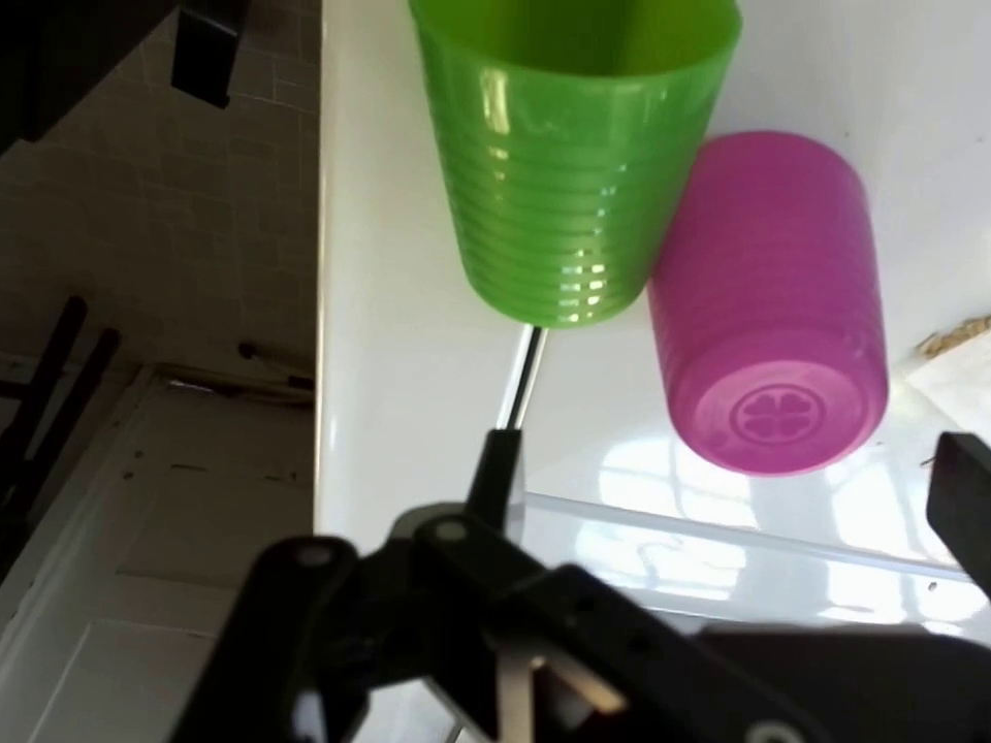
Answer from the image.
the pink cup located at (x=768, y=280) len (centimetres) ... 10.4
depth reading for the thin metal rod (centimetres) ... 31.9
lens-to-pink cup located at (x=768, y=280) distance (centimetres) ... 19.6
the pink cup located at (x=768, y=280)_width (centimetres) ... 6.3
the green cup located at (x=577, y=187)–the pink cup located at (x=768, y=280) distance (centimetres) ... 5.8
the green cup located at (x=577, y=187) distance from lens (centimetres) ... 17.1
